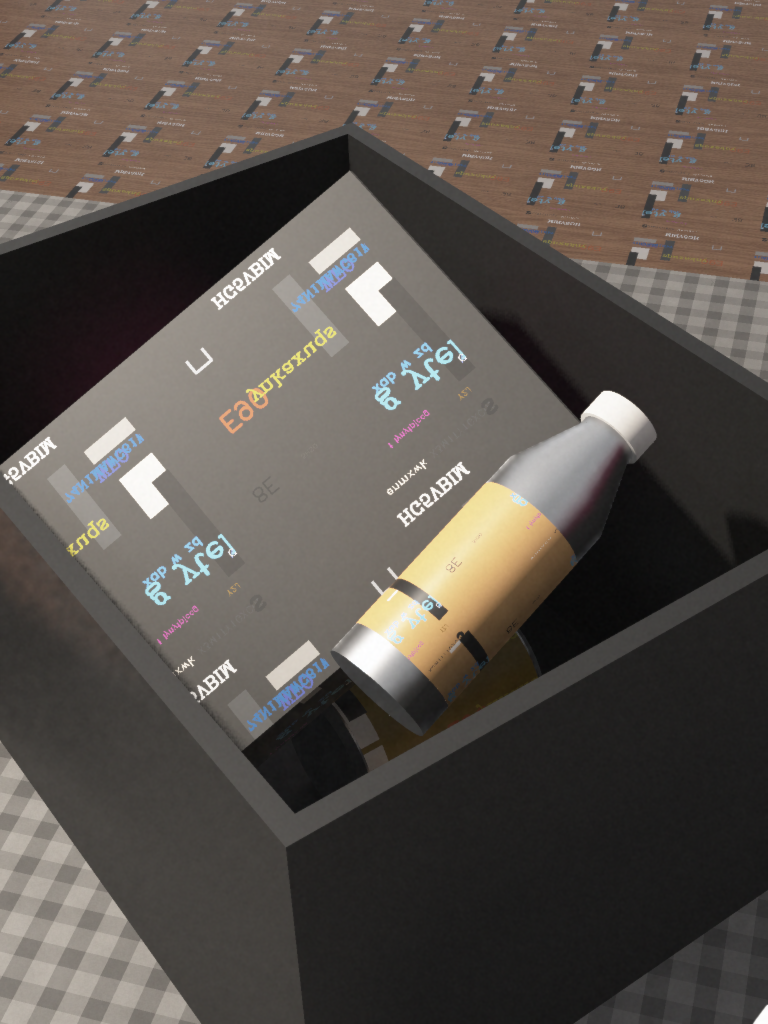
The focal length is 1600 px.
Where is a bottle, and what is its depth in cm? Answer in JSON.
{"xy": [492, 566], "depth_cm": 63.0}
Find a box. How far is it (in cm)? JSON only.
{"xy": [284, 458], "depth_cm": 70.6}
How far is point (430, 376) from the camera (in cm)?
70.4
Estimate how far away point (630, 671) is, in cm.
57.1
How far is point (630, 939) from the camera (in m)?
0.688
